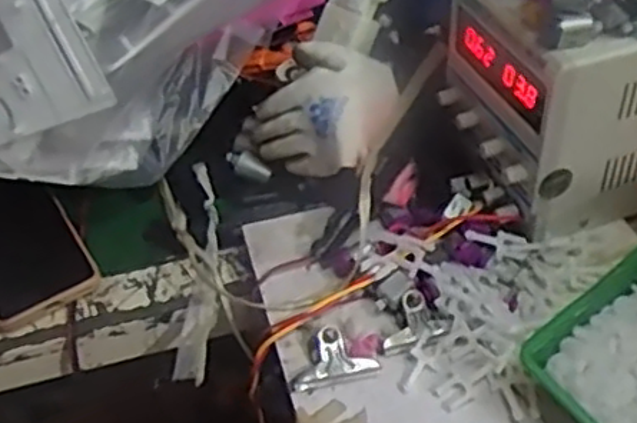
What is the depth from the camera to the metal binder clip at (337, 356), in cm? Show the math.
Edges: (291, 388), (379, 363)
True size across the view ~ 5.9 cm
Size in the image = sqrt((379 - 291)**2 + (388 - 363)**2) = 91 px
Focal length ~ 820 px
Distance from the camera = focal length * true size / size in the image = 820 * 5.9 / 91 = 53.2 cm
